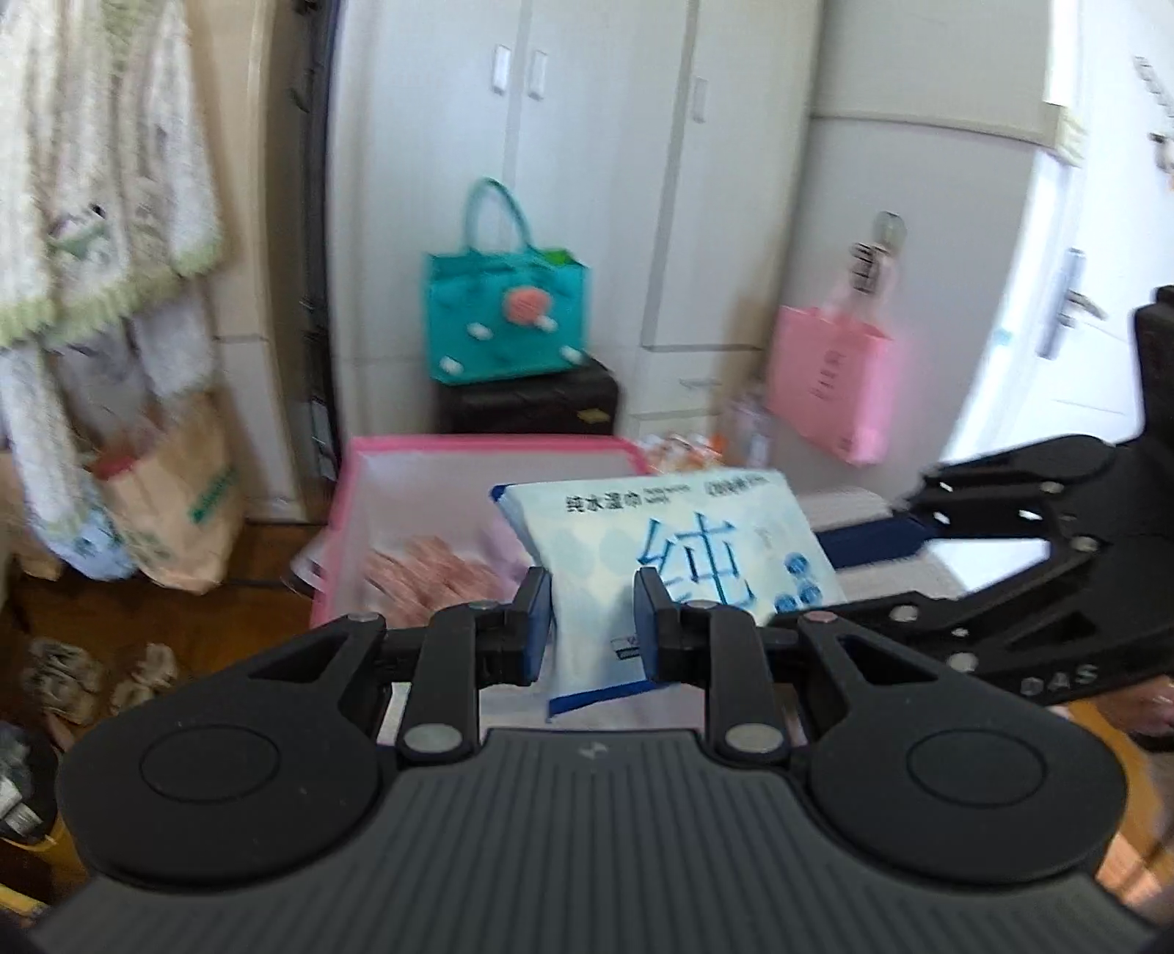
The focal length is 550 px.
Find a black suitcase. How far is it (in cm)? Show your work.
Pixel: (580, 398)
Endpoints: (436, 395), (619, 396)
Apparent span = sqrt((619 - 436)**2 + (396 - 395)**2) = 183 px
True span ~ 35.0 cm
Distance from the camera = focal length * true span / apparent span = 550 * 35.0 / 183 = 105.2 cm
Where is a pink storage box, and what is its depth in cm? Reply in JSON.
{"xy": [409, 485], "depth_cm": 38.3}
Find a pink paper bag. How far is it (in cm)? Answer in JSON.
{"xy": [833, 372], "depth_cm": 104.5}
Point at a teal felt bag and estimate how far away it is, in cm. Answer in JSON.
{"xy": [475, 343], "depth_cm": 94.4}
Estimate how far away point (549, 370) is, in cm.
103.9
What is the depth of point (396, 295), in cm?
102.0
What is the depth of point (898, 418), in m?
0.964
